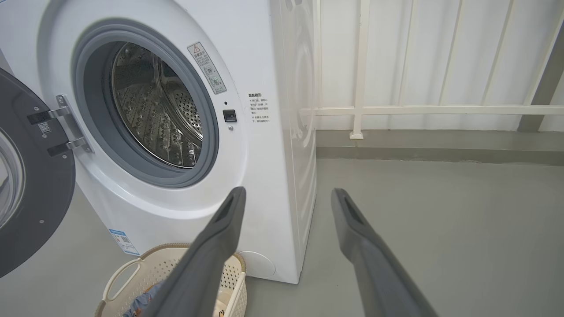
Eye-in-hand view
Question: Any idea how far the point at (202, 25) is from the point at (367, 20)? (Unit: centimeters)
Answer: Somewhere around 90.5 cm.

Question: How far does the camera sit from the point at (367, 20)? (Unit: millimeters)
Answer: It's 937 mm away.

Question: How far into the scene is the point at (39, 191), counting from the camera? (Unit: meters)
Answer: Maybe 0.423 m.

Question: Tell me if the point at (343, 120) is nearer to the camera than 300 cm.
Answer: yes

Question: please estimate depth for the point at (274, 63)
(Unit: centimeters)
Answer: Its depth is about 30.0 cm.

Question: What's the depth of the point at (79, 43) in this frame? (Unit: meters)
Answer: 0.369 m.

